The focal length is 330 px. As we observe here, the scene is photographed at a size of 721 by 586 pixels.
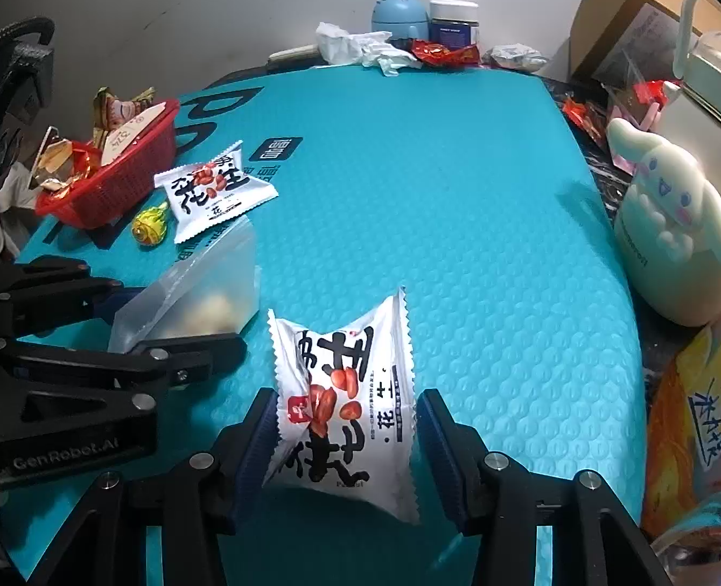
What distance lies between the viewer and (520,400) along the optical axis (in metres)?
0.113

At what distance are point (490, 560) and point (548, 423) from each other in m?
0.079

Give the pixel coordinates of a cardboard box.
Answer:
[636, 12]

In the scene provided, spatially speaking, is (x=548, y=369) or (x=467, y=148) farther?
(x=467, y=148)

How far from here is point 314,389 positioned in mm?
105

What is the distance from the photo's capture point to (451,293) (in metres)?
0.149

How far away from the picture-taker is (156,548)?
9.2 centimetres

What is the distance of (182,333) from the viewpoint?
0.121m

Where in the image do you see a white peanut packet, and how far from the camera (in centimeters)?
[345,389], 10.5 centimeters

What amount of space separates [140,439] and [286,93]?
39.9 centimetres

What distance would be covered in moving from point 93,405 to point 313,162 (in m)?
0.218

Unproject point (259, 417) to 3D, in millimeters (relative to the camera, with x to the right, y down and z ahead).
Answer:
(-30, 37, 91)

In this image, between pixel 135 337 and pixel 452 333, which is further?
pixel 452 333

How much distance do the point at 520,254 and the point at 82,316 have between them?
0.218 m

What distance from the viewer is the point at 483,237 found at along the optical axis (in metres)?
0.166

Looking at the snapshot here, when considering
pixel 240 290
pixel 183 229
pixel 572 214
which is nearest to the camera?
pixel 240 290

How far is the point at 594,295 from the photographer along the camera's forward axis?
5.10 inches

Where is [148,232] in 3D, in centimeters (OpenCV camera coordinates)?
(-14.6, -4.4, 19.4)

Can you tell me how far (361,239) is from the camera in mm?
180

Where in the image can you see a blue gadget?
(399, 12)

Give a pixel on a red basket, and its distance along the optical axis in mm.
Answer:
(125, 185), 214 mm
